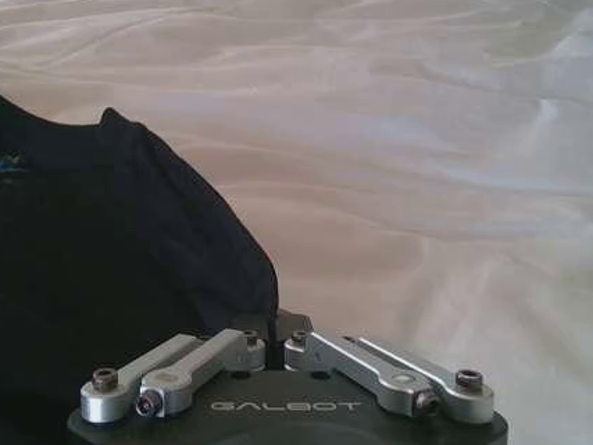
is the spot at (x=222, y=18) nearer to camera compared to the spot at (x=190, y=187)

no

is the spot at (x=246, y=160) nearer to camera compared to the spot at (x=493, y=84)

yes

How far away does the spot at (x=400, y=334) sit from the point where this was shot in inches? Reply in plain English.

The camera is separated from the spot at (x=400, y=334) by 10.6 inches.

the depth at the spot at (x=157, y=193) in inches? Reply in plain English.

From where the picture was taken, the spot at (x=157, y=193) is about 11.2 inches away.

